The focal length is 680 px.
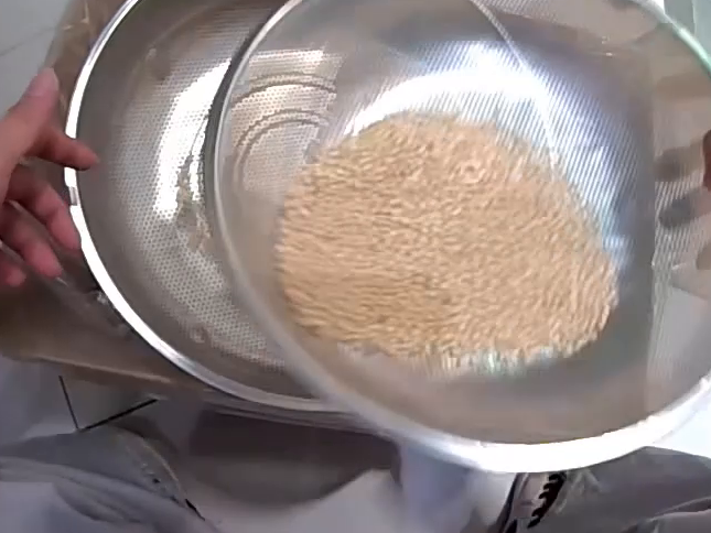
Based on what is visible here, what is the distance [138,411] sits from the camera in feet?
2.464

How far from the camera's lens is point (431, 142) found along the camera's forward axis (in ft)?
1.276

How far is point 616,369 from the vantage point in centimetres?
33.6

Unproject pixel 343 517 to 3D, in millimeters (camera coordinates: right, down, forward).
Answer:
(-15, 288, 740)

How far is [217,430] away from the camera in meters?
0.749

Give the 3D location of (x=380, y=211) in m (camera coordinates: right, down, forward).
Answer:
(0.013, -0.030, 0.368)

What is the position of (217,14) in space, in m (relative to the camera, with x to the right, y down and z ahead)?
(-0.114, -0.215, 0.531)

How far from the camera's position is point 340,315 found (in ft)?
1.143

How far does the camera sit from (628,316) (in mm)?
364

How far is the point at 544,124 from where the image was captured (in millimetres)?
406

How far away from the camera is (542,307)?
36.3cm

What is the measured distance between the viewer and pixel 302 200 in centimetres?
36.3
